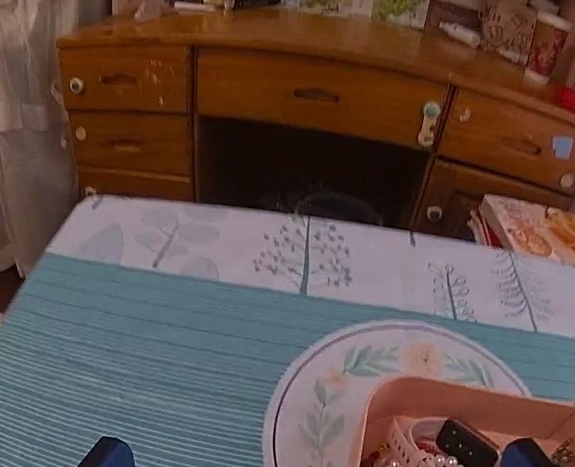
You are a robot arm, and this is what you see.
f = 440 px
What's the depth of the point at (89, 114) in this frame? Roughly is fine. It's roughly 90 cm from the lens.
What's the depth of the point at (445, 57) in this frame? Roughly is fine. It's roughly 84 cm from the lens.
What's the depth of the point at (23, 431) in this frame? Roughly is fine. It's roughly 23 cm from the lens.
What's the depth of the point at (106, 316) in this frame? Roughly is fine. It's roughly 31 cm from the lens.
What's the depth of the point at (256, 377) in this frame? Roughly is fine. It's roughly 28 cm from the lens.
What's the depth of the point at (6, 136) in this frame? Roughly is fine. It's roughly 85 cm from the lens.
